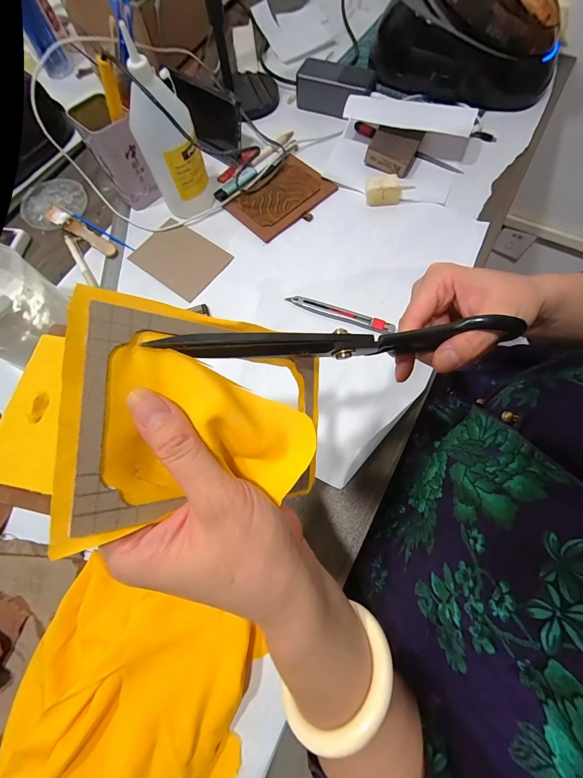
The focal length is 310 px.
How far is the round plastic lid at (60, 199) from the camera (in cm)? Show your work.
Edges: (20, 205), (87, 205)
Physical span ≈ 11.1 cm
Span in pixels = 87 - 20 = 67 px
Distance from the camera = focal length · physical span / span in pixels = 310 · 11.1 / 67 = 51.4 cm
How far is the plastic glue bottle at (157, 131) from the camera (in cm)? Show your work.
Edges: (119, 22), (205, 211)
Physical span ≈ 28.4 cm
Span in pixels = √((205 - 119)² + (211 - 22)²) = 208 px
Distance from the camera = focal length · physical span / span in pixels = 310 · 28.4 / 208 = 42.3 cm
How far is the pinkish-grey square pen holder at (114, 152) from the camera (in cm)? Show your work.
Edges: (86, 99), (154, 202)
Physical span ≈ 18.7 cm
Span in pixels = √((154 - 86)² + (202 - 99)²) = 123 px
Distance from the camera = focal length · physical span / span in pixels = 310 · 18.7 / 123 = 47.1 cm
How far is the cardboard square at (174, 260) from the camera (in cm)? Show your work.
Edges: (150, 236), (212, 281)
Physical span ≈ 11.7 cm
Span in pixels = √((212 - 150)² + (281 - 236)²) = 77 px
Distance from the camera = focal length · physical span / span in pixels = 310 · 11.7 / 77 = 47.1 cm
